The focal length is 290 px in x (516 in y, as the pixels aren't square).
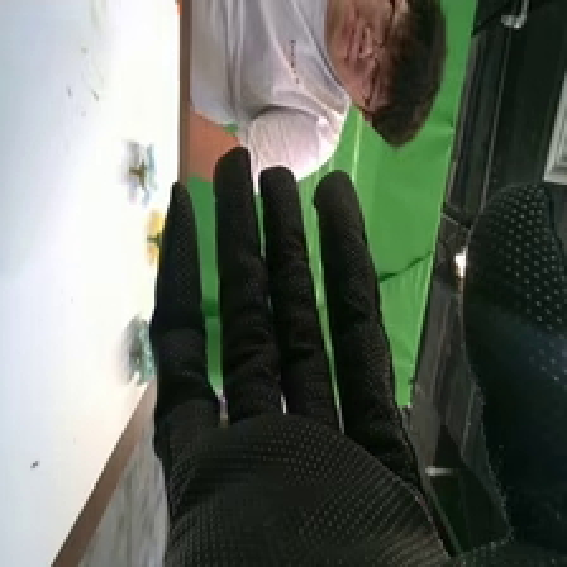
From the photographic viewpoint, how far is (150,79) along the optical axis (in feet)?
1.111

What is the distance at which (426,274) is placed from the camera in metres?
1.591

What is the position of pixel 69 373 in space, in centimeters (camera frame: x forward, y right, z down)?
(23.0, -17.6, 4.2)

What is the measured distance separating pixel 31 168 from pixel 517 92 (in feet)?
10.690

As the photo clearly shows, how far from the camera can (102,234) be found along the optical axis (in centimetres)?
26.3

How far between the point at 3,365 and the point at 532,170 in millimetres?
3050

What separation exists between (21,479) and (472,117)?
3.577 m

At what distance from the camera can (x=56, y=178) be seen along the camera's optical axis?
205 millimetres

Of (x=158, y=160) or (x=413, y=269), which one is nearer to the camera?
(x=158, y=160)

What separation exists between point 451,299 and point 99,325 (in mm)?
3137

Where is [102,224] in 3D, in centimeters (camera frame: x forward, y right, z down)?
(26.2, -17.0, -3.0)

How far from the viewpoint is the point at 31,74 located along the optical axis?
0.592 feet

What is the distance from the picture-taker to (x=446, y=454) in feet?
8.694

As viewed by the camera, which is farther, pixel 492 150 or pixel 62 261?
pixel 492 150

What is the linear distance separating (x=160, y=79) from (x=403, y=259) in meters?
1.460

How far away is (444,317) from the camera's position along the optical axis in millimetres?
2890

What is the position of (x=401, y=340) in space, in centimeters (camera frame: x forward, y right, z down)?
(163.2, 65.8, 18.9)

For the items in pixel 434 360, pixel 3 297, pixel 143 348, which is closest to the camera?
pixel 3 297

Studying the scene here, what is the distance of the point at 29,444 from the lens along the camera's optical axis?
0.194 metres

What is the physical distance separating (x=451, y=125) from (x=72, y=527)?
175.5cm

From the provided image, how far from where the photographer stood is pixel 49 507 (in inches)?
8.49

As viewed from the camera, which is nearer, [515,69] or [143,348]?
[143,348]

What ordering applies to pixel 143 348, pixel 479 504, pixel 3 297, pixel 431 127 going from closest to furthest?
pixel 3 297 < pixel 143 348 < pixel 431 127 < pixel 479 504
